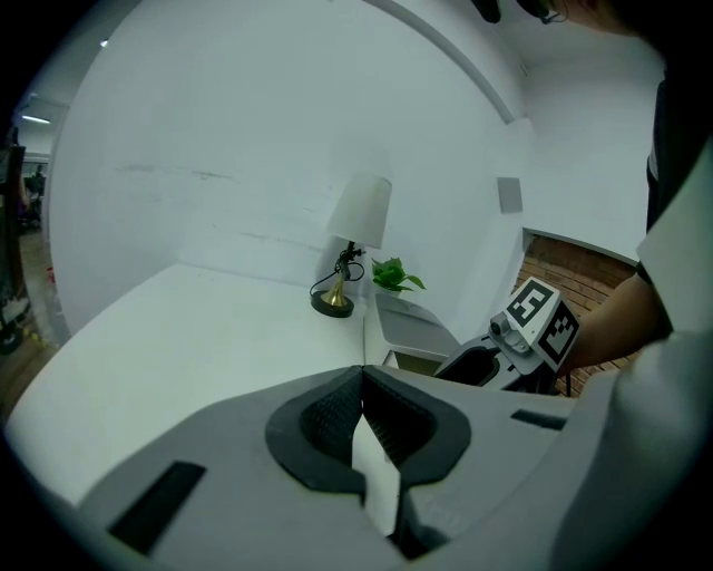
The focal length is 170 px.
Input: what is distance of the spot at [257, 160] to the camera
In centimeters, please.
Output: Approximately 38.9 cm
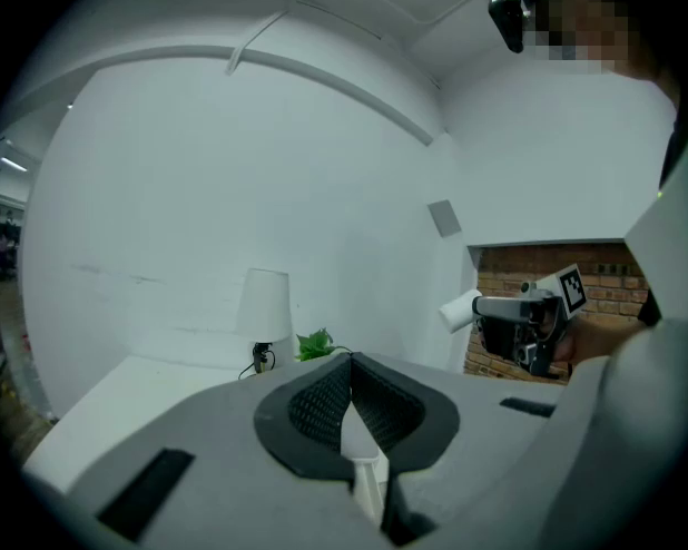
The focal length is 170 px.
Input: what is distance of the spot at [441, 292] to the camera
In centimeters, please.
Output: Approximately 94.3 cm
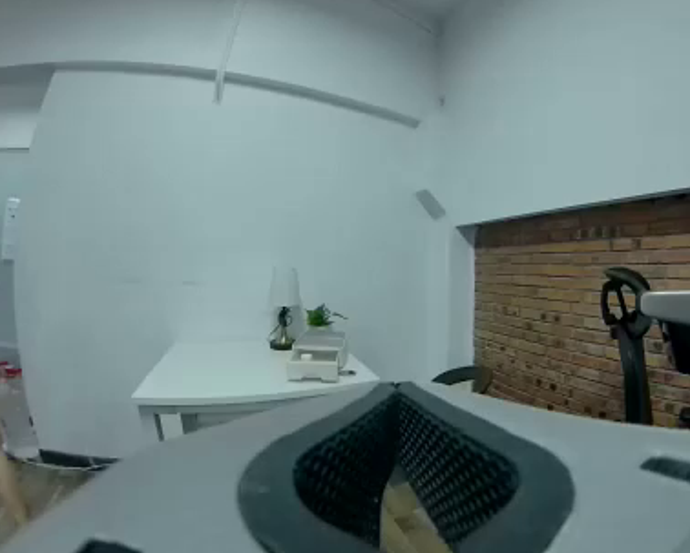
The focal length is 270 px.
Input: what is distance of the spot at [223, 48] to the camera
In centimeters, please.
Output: Approximately 119.0 cm
